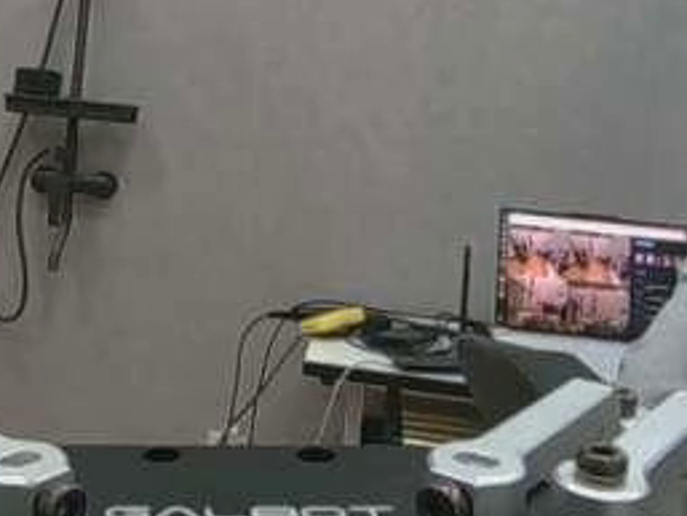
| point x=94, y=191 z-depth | 7.4 feet |
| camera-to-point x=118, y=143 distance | 7.5 feet |
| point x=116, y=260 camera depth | 7.6 feet |
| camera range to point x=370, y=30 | 7.3 feet |
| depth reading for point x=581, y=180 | 7.4 feet |
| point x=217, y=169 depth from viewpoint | 7.5 feet |
